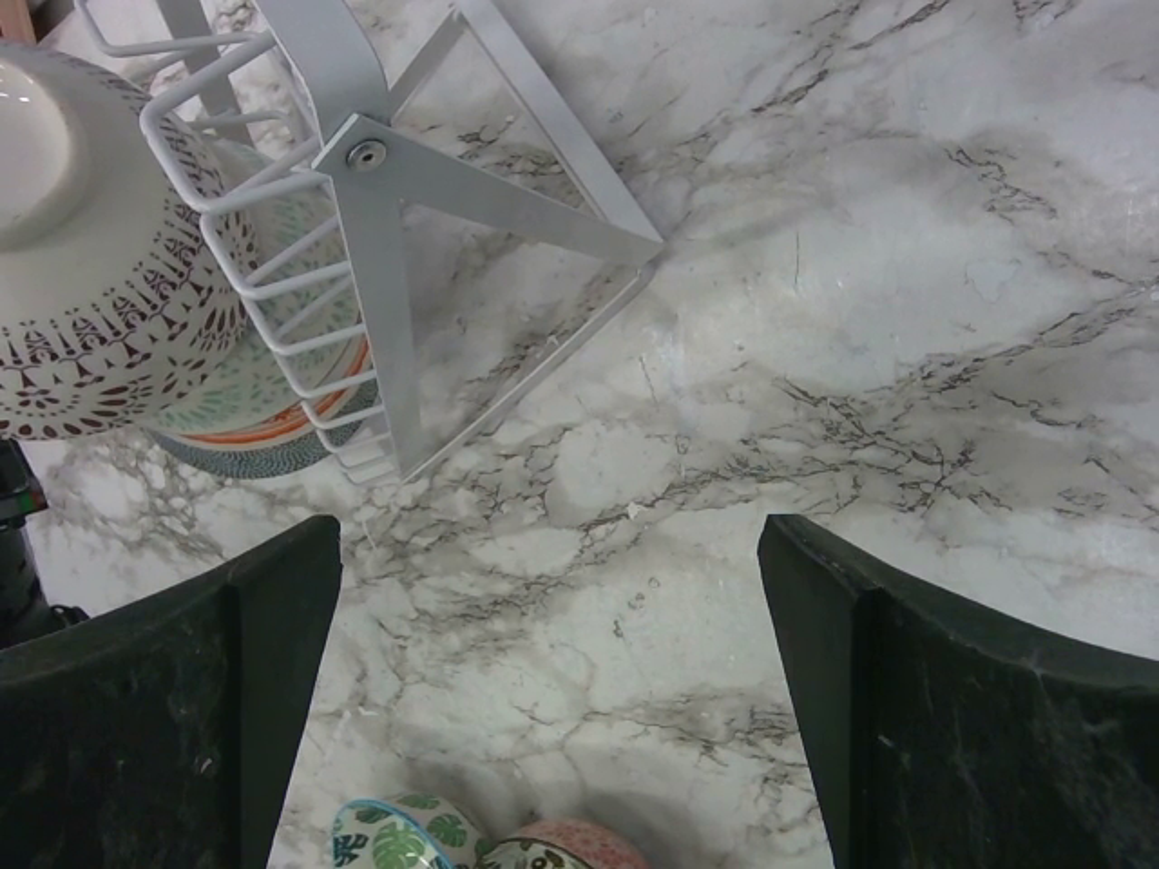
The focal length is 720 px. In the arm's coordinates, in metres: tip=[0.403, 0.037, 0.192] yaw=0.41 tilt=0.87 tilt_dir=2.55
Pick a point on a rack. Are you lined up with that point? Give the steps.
Rack: pixel (348, 154)
Spot straight below the gripper: (790, 415)
Error right in the image ≈ -0.030 m
Error up in the image ≈ 0.074 m
Image right, in the arm's axes = (cos(yaw), sin(yaw)) = (cos(0.41), sin(0.41)) = (0.917, 0.399)
Image up, in the arm's axes = (-sin(yaw), cos(yaw)) = (-0.399, 0.917)
Move = error right × image right + error up × image up = -0.030 × (0.917, 0.399) + 0.074 × (-0.399, 0.917) = (-0.057, 0.056) m
New position = tip + move = (0.403, 0.037) + (-0.057, 0.056) = (0.346, 0.093) m
Length of the move = √((-0.057)² + 0.056²) = 0.080 m
Lined up (within 0.02 m)? 0.080 ≥ 0.02, so no
